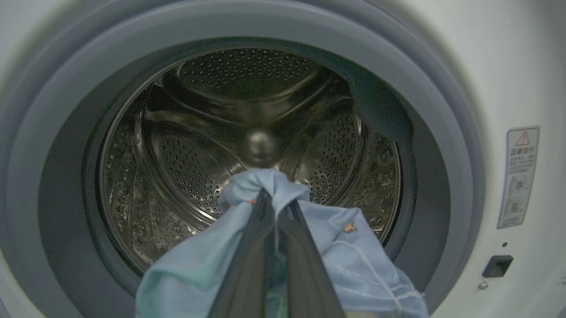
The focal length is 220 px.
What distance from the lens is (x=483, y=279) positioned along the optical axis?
15.8 cm

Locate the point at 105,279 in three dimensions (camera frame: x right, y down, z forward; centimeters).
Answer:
(-14.7, 10.5, 17.4)

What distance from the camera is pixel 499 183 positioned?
0.431 feet

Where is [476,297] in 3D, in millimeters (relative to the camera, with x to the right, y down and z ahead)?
(154, 114, 164)

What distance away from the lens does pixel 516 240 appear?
0.480 ft

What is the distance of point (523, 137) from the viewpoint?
0.120 m

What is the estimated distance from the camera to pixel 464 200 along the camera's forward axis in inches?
5.28

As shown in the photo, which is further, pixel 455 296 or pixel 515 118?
pixel 455 296

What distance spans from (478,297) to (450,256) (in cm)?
5.4

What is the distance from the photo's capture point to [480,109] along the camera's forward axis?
0.384 ft

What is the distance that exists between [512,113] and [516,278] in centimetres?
14.0

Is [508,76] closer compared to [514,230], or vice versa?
[508,76]

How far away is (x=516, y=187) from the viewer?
5.20 inches

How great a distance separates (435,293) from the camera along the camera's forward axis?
0.536 feet

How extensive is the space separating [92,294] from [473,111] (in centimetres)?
28.2

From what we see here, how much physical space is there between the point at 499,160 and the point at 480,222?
4.4 cm

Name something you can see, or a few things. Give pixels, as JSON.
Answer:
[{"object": "drum", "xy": [247, 110]}]
